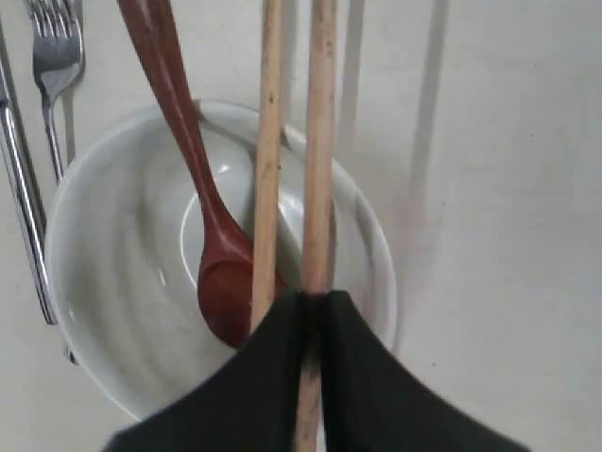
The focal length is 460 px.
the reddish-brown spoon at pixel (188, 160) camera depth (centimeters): 15
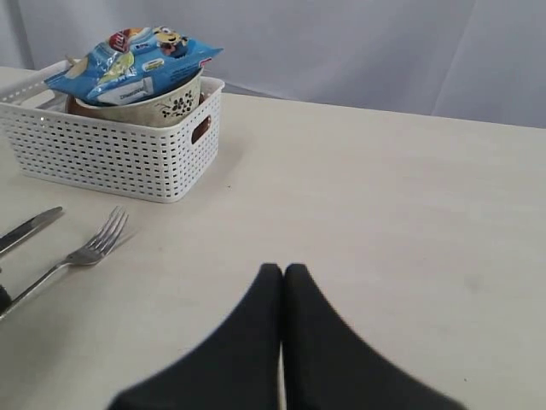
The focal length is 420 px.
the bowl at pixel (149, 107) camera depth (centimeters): 39
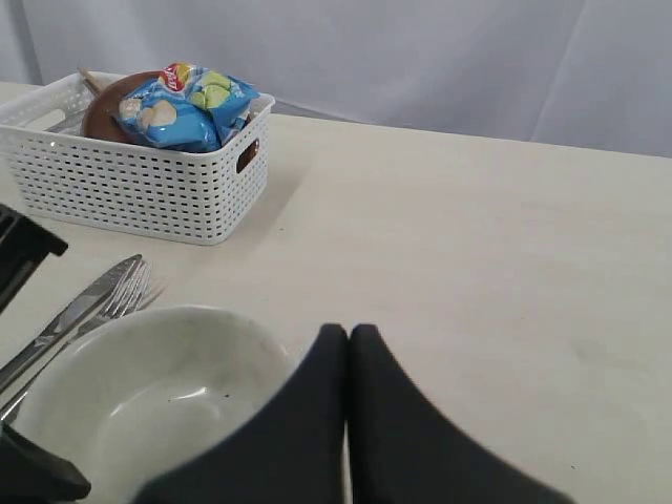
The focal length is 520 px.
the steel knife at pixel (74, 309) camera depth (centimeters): 38
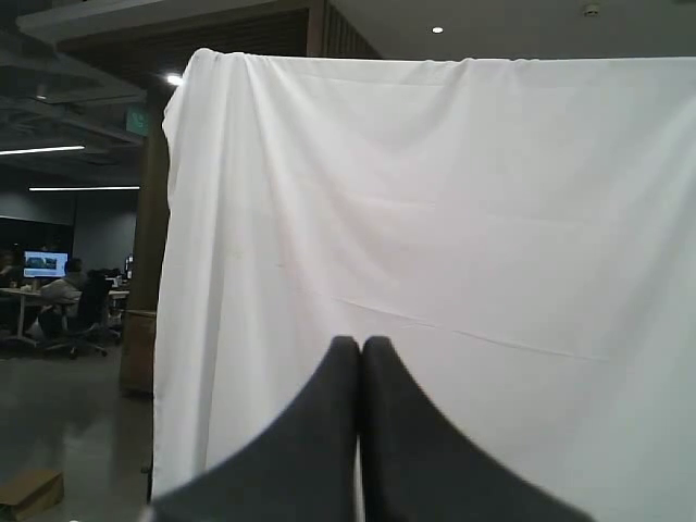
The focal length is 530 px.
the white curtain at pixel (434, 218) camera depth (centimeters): 108
